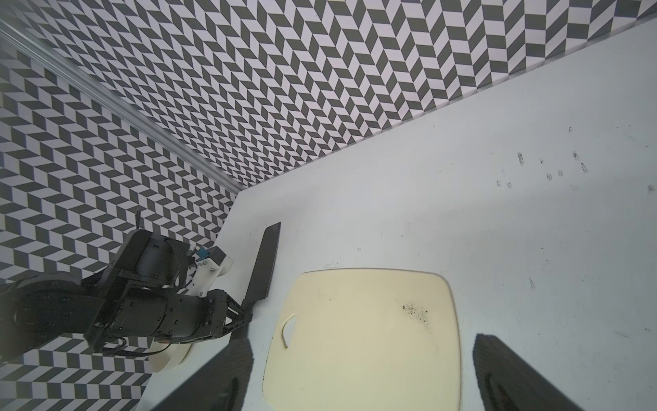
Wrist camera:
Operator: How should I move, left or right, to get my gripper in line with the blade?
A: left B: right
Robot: A: left
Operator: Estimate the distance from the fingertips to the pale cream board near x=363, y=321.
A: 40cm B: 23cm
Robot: B: 23cm
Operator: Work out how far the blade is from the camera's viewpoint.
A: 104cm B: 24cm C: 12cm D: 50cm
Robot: D: 50cm
